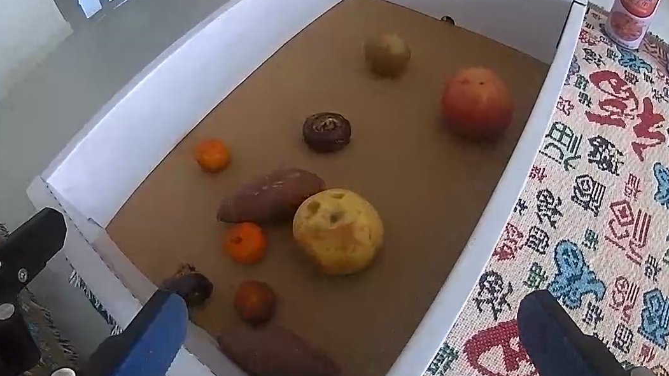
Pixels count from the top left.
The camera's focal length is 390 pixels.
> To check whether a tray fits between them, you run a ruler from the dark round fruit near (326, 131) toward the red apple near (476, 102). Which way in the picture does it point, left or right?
right
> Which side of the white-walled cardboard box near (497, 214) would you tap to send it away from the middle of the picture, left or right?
left
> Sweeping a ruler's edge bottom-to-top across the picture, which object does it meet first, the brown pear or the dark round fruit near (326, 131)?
the dark round fruit
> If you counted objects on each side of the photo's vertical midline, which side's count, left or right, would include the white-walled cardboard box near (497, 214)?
right
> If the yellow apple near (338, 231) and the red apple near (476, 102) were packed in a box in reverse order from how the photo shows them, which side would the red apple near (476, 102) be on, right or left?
left
